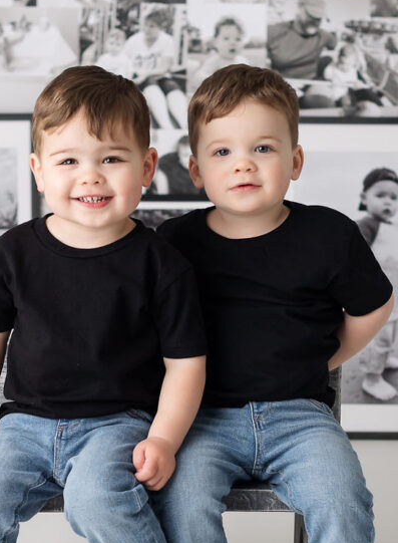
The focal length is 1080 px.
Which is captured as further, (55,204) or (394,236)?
(394,236)

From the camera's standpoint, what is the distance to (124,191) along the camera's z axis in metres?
1.54

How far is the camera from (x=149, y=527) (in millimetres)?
1475

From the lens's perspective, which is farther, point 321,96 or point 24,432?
point 321,96

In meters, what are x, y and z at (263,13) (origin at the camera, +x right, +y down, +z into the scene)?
(0.16, -0.63, 2.65)

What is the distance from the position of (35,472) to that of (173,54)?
4.62 feet

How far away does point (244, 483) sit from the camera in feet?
5.21

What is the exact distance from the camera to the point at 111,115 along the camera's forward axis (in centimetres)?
152

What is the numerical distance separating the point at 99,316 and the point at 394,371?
1344mm

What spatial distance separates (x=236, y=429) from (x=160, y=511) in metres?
0.17

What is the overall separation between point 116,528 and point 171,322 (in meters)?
0.30

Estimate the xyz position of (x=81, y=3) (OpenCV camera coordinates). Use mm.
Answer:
(-287, -655, 2637)

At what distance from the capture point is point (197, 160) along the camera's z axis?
5.45 feet

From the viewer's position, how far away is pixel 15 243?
1.59m

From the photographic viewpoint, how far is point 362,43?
2.65m

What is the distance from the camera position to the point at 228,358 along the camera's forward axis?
1635 millimetres

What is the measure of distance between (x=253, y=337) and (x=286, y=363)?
0.06m

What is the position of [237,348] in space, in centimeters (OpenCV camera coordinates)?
(6, 12, 164)

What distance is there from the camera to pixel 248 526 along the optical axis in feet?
6.88

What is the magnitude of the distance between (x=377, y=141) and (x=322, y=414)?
1.20 meters

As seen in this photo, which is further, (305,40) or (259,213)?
(305,40)
